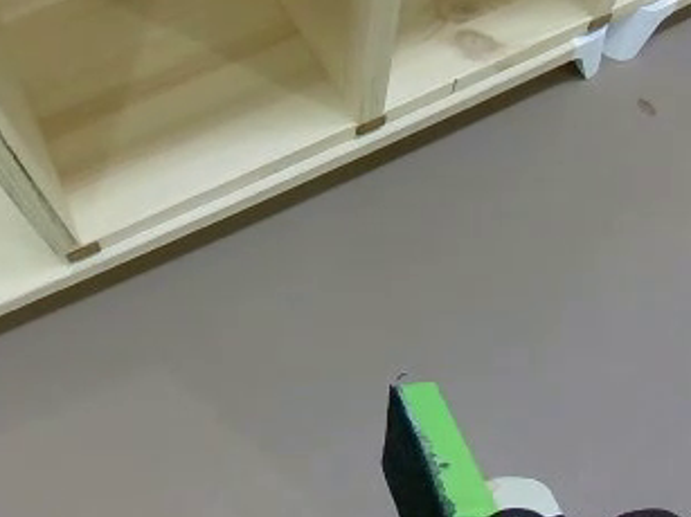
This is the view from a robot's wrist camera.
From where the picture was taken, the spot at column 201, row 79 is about 50.6 cm away.
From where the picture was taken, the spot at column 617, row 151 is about 57.3 cm away.
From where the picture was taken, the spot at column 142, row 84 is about 50.2 cm away.
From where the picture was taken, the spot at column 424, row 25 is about 52.2 cm away.
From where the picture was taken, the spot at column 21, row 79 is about 49.8 cm away.
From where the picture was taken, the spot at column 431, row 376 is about 50.9 cm away.
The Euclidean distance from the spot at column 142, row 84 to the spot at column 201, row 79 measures 3.8 cm.
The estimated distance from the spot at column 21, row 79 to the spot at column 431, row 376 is 32.8 cm.
